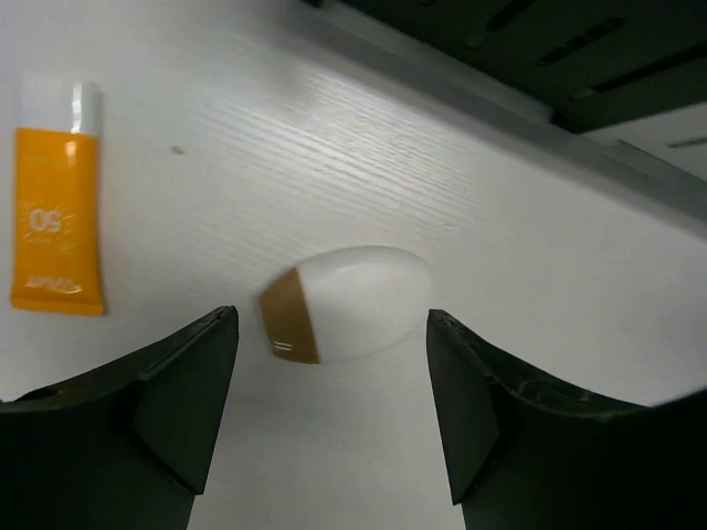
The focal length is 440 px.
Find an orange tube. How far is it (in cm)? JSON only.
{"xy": [57, 278], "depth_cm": 21.3}
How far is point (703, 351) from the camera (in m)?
0.300
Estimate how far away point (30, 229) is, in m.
0.207
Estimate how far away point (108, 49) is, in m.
0.217
